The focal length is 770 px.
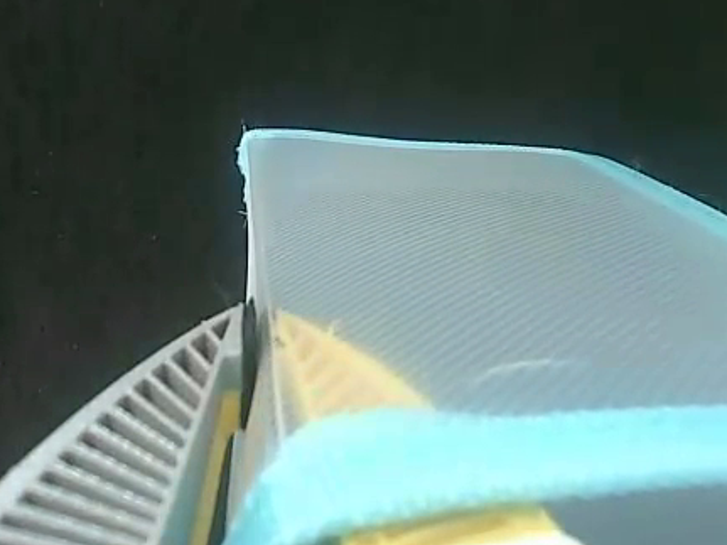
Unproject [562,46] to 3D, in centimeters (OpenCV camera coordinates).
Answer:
(6.7, -7.7, 25.9)

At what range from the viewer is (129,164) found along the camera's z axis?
0.248 m

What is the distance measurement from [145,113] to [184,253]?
0.158 feet

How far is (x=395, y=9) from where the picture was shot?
0.255m

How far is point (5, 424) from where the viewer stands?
24.6cm

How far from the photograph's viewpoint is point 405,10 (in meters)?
0.255

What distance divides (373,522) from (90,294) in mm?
188

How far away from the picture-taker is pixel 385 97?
0.256m

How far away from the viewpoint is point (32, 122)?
246 mm

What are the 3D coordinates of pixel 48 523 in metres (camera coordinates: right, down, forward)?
(-0.035, 0.028, 0.087)

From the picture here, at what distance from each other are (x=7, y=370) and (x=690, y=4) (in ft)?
0.847

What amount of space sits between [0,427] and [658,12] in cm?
25.8

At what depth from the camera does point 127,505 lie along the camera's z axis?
9.2 centimetres

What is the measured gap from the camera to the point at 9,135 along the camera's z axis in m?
0.246

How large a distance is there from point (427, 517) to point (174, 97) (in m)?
0.197

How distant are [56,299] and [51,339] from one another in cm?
1.3

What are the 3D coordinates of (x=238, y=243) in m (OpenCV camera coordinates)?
(-0.041, -0.010, 0.253)

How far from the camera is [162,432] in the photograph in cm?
10.5
